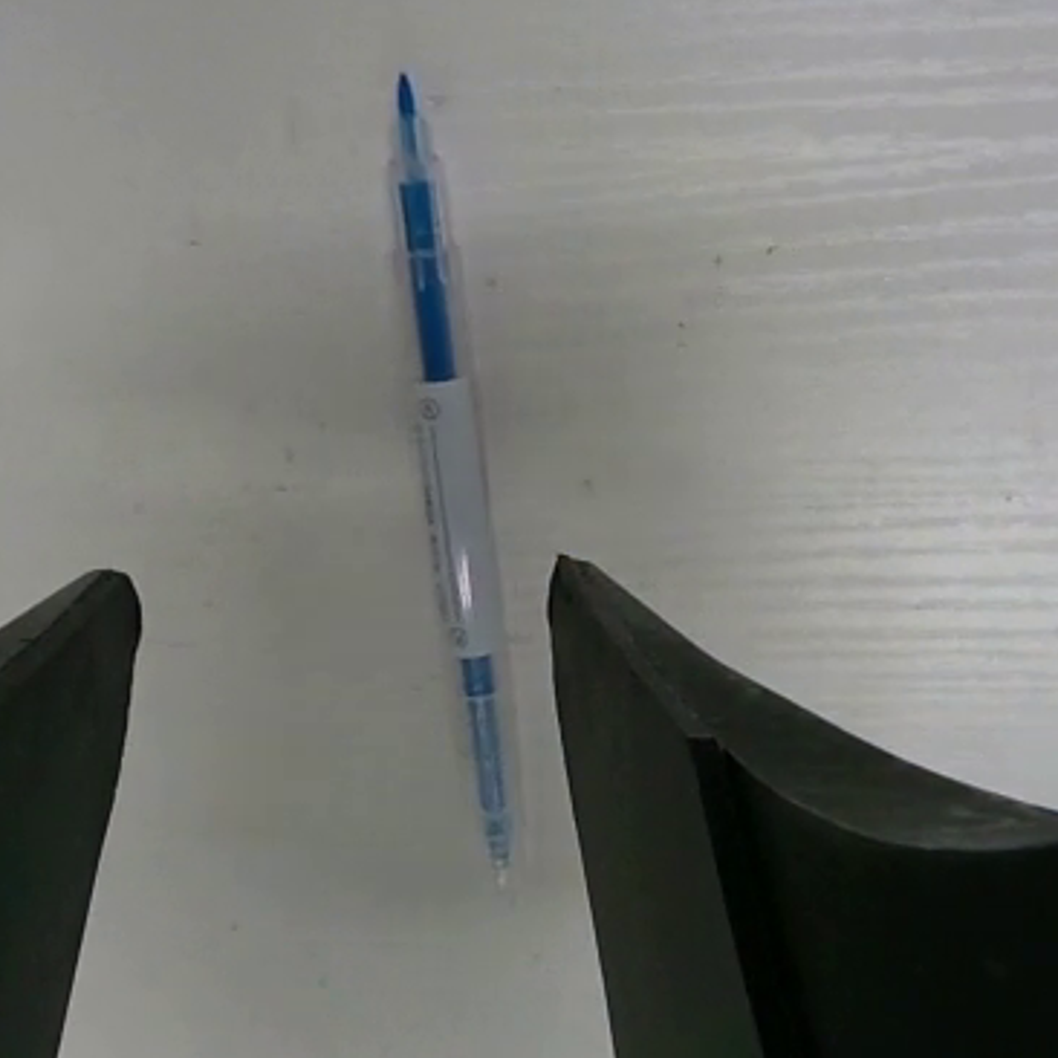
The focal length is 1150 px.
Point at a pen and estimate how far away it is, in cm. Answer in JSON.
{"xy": [449, 446], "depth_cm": 19.2}
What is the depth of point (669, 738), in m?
0.088
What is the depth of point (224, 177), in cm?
18.5
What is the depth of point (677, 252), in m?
0.174
